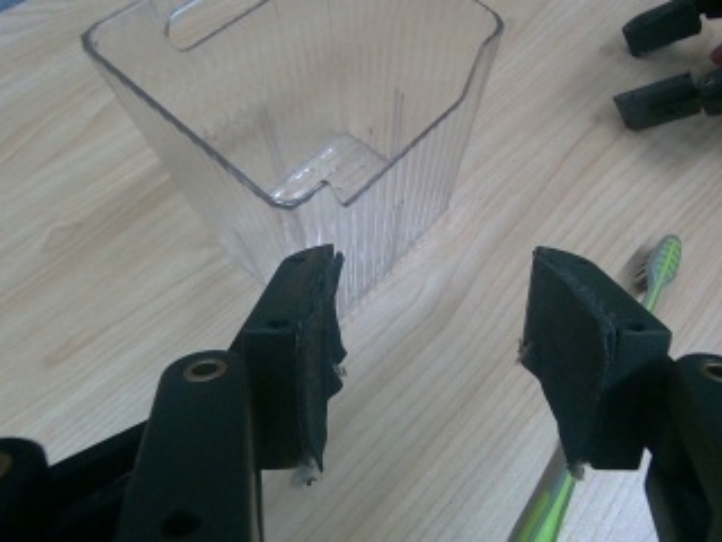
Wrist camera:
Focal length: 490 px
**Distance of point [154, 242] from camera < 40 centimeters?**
Yes.

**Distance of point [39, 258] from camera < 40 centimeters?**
Yes.

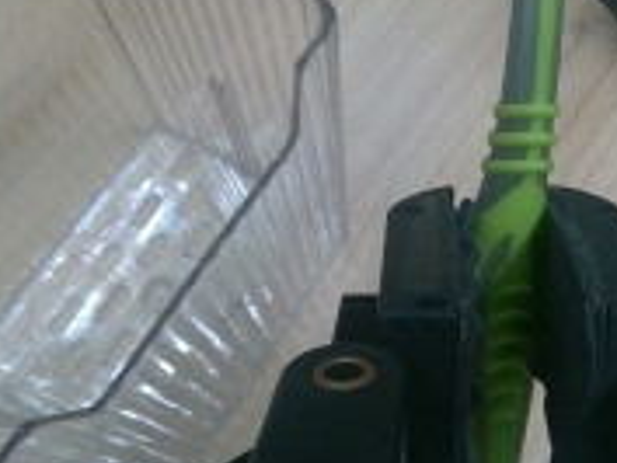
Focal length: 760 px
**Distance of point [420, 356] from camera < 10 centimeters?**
Yes.

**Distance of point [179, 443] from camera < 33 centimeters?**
Yes.

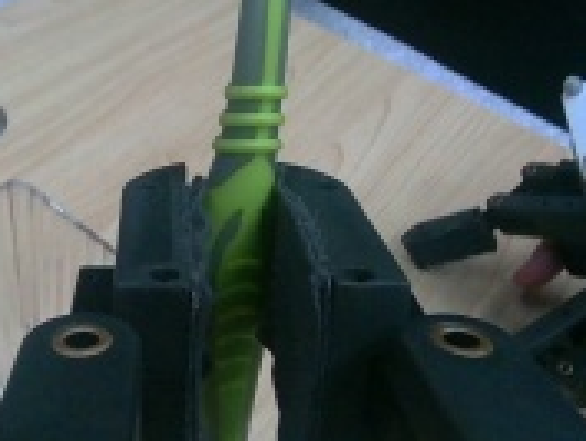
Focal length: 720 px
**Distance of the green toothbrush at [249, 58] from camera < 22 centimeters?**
Yes.

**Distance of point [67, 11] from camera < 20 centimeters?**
No.

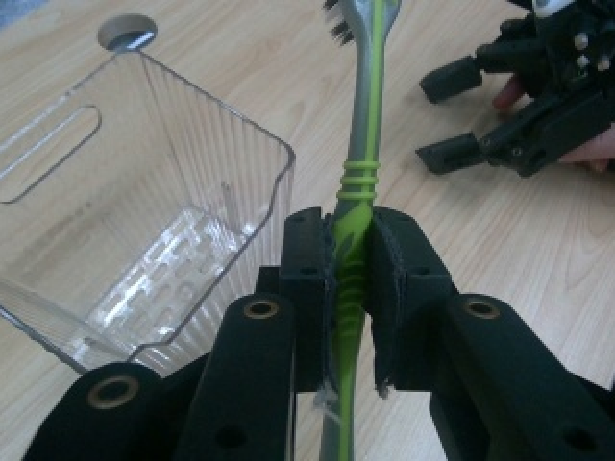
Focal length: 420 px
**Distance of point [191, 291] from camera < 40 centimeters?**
Yes.

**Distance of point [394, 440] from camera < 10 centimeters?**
No.

